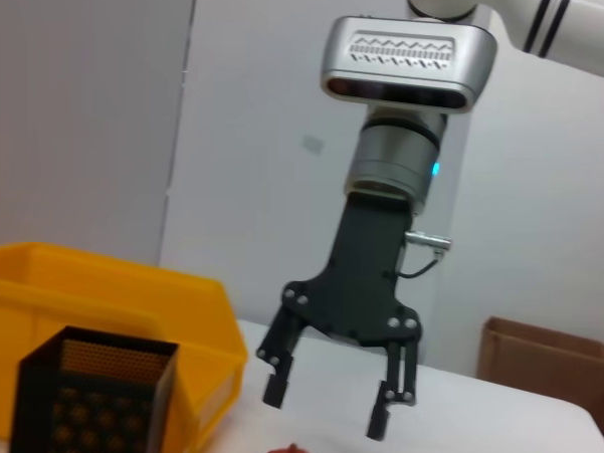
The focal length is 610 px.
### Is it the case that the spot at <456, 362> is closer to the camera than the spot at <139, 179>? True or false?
false

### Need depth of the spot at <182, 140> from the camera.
2.9 feet

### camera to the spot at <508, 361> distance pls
8.0 feet

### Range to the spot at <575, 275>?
8.6 feet

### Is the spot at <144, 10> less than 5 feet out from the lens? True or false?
true

